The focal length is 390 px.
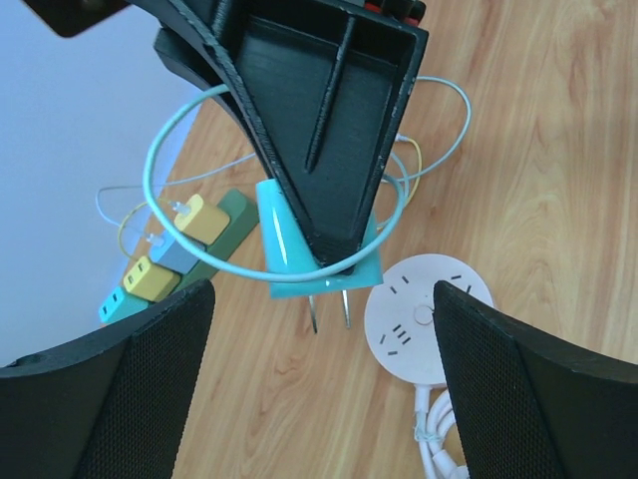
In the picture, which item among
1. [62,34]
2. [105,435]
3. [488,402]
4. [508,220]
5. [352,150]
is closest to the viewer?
[105,435]

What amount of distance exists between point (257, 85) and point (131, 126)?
21.27 inches

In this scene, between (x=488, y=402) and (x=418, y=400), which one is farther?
(x=418, y=400)

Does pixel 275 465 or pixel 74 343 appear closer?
pixel 74 343

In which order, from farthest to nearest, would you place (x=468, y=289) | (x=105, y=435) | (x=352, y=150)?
(x=468, y=289)
(x=352, y=150)
(x=105, y=435)

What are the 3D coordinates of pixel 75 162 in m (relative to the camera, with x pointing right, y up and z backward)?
(-0.338, 0.108, -0.520)

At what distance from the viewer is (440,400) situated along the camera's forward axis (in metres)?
0.28

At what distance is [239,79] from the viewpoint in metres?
0.12

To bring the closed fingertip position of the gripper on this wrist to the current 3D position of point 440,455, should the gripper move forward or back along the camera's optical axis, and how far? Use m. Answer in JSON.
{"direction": "forward", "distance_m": 0.110}

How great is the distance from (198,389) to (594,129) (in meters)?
0.44

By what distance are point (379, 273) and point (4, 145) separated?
0.53 metres

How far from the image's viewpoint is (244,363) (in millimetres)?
397

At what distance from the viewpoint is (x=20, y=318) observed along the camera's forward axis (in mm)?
483

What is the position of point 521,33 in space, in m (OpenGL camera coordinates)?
(0.195, 0.208, -0.382)

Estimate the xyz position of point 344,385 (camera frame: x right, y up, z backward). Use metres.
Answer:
(0.016, -0.123, -0.334)

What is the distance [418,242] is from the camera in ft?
1.15

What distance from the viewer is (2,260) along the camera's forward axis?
46.3 centimetres

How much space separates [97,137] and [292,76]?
1.717 ft

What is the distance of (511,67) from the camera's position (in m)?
0.37

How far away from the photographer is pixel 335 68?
12.3 centimetres

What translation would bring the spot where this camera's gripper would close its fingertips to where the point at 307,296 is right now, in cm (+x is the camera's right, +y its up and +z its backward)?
(-1.7, -3.5, -24.8)

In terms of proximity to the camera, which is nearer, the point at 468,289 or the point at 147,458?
the point at 147,458

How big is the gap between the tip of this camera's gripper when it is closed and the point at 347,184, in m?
0.05

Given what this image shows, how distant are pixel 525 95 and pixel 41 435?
0.41 metres

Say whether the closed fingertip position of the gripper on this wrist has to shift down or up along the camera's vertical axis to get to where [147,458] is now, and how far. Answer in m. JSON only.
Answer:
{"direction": "down", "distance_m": 0.036}

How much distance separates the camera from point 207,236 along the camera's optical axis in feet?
1.43

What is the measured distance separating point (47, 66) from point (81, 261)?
10.03 inches
